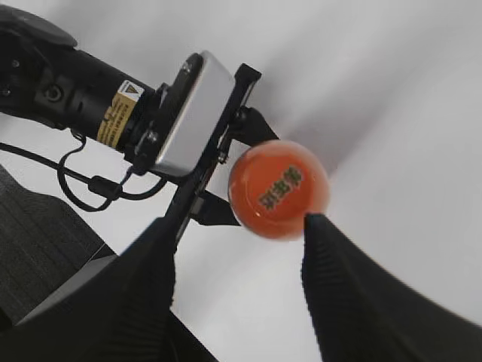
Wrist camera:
gripper aperture needed for the label at 116,117, in meters?
Answer:
0.015 m
Guess how far the label at 116,117 is from the lens. Use meters.
Answer:
0.263 m
What size is the label at 116,117 along its longest edge, in meters?
Answer:
0.049 m
